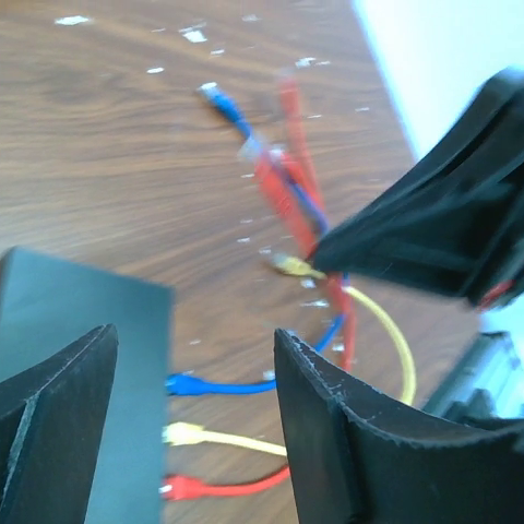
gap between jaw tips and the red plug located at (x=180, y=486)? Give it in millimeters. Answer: 141 millimetres
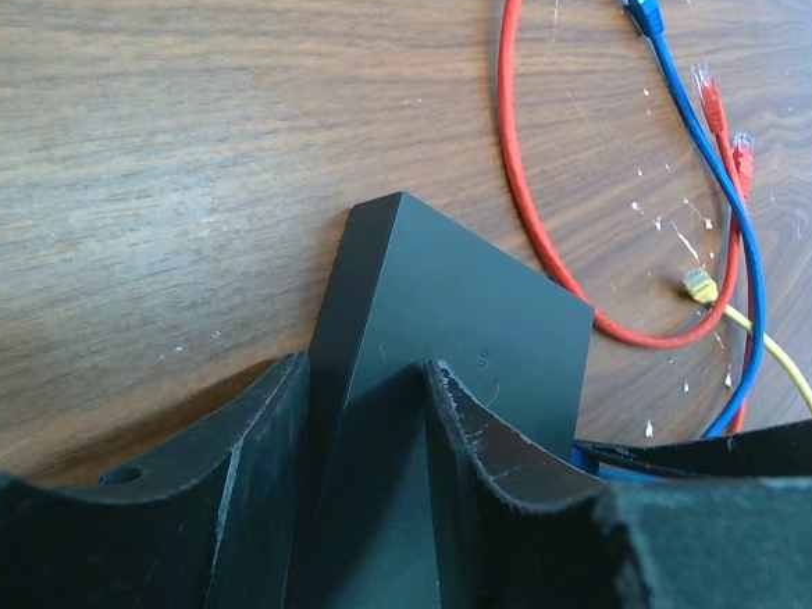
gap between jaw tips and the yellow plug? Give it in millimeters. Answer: 235 millimetres
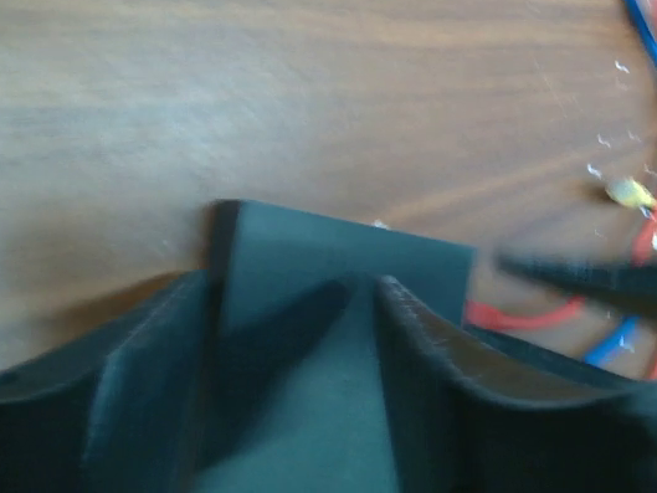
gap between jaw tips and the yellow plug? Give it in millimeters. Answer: 241 millimetres
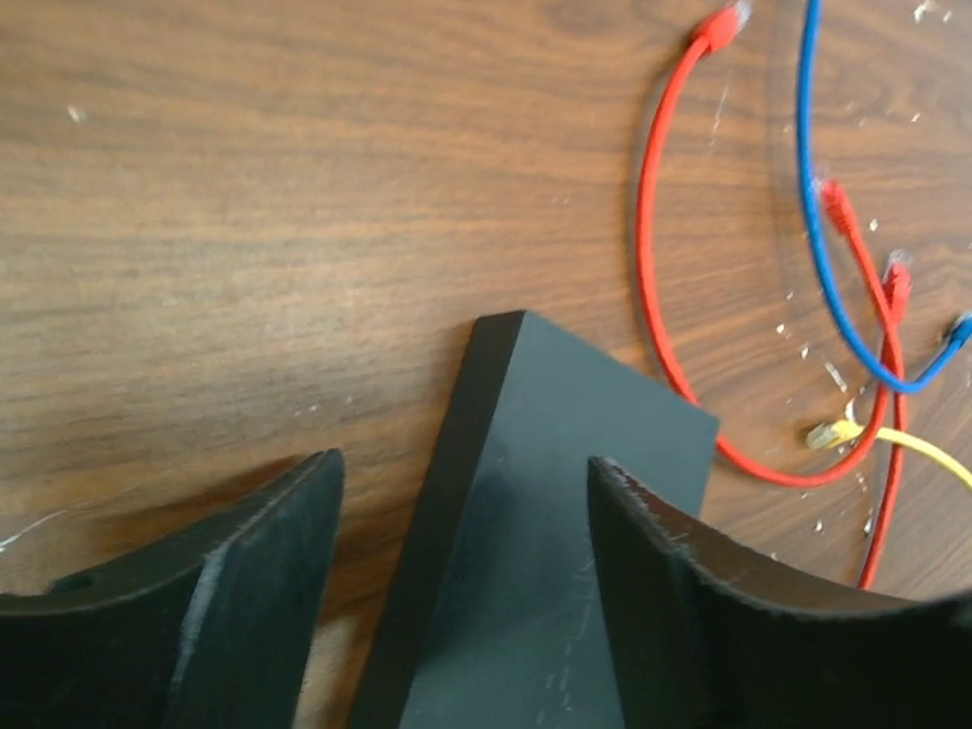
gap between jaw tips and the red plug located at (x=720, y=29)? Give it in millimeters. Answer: 226 millimetres
